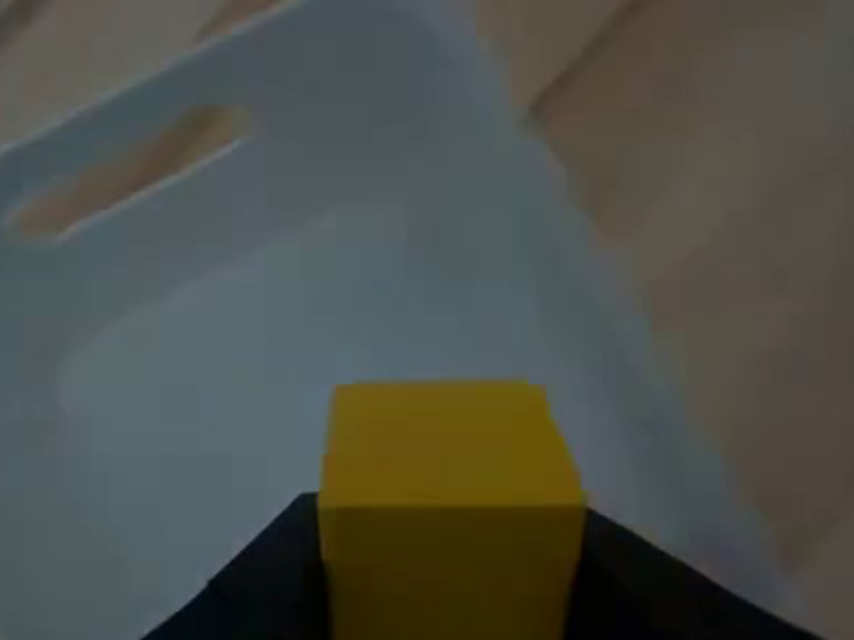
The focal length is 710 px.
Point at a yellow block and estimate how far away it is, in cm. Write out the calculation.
Position in the image: (451, 499)
Edge pixels: (322, 535), (579, 535)
Size in the image = 579 - 322 = 257 px
Actual size: about 2.9 cm
Distance = focal length * actual size / size in the image = 710 * 2.9 / 257 = 8.0 cm
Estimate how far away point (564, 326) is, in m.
0.20
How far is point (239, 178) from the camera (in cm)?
21.1
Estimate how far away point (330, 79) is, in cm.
21.2
